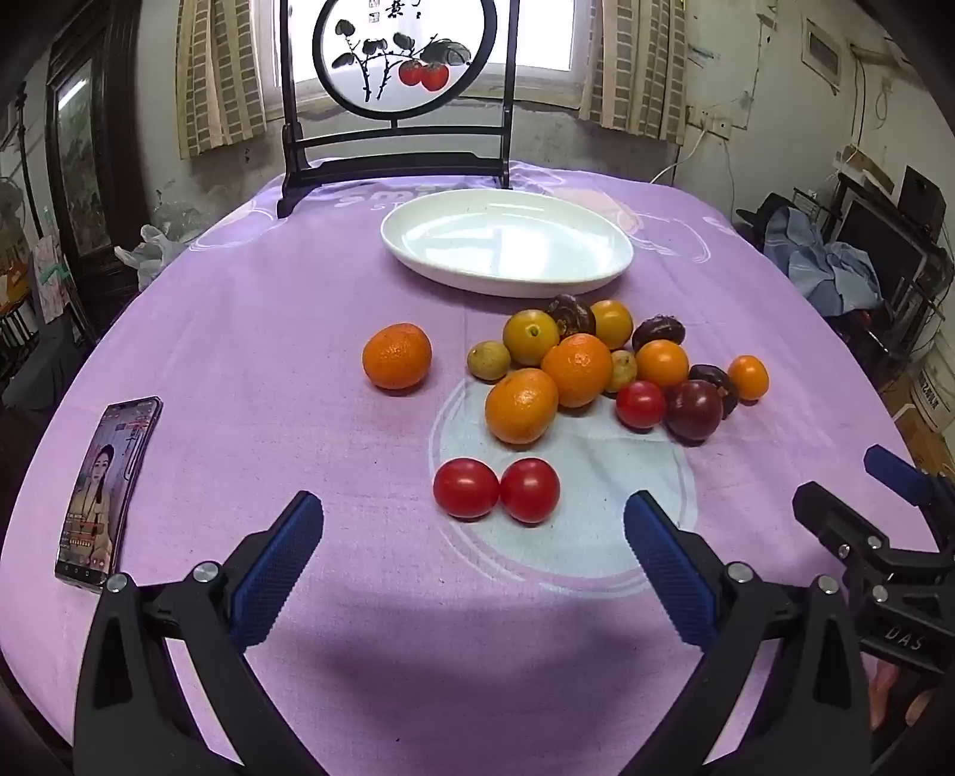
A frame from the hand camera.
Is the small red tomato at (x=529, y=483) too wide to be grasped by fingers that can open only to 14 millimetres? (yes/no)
Yes
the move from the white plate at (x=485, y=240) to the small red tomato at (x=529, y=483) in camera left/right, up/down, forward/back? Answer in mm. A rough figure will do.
Right by 11 millimetres, down by 204 millimetres, back by 209 millimetres
